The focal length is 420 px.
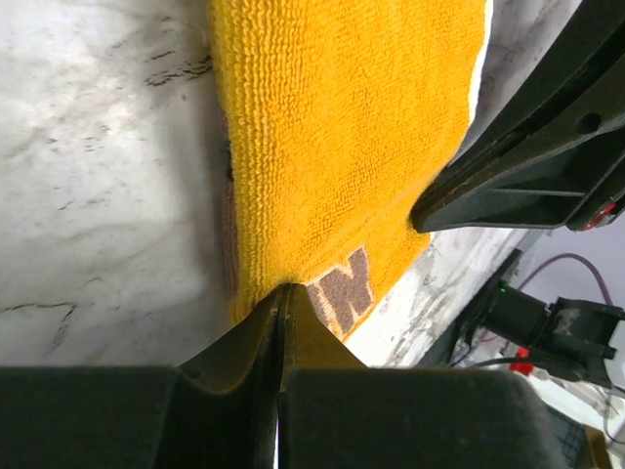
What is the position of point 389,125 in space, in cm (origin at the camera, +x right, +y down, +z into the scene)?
(2.6, -3.7, 14.6)

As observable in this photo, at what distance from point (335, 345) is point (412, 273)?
19.2 centimetres

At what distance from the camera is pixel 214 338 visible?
0.450 feet

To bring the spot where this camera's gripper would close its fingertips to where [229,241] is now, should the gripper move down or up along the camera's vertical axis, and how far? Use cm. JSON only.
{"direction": "up", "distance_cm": 1.8}

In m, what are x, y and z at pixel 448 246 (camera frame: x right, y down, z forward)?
(0.100, 0.009, 0.313)

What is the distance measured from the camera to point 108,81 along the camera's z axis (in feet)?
0.26

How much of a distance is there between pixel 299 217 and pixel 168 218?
1.61 inches

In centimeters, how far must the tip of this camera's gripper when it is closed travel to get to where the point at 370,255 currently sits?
5.1

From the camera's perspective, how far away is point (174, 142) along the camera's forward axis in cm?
9.5

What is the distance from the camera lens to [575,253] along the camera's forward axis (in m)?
0.75

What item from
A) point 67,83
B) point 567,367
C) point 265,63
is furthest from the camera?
point 567,367

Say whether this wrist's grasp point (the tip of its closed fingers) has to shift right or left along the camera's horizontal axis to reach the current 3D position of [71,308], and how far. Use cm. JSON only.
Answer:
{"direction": "left", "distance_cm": 4.3}

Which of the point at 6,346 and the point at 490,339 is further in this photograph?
the point at 490,339

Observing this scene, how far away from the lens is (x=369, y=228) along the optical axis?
0.563 ft

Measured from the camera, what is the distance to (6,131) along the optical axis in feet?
0.23

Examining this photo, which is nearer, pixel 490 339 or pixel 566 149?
pixel 566 149

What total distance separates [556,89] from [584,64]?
0.01 m

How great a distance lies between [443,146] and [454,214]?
0.119ft

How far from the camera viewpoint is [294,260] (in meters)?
0.14

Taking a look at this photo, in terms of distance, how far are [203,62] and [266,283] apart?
0.210ft

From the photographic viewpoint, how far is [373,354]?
0.28 metres

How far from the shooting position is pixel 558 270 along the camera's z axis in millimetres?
781

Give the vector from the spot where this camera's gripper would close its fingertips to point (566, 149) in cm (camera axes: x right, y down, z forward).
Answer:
(11.6, -5.6, 2.9)

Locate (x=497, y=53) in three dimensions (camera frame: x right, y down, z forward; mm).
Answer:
(99, -97, 227)

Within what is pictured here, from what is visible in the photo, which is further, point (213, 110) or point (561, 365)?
point (561, 365)

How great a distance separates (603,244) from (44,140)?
32.84 inches

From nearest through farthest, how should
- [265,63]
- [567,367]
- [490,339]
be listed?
[265,63] < [567,367] < [490,339]
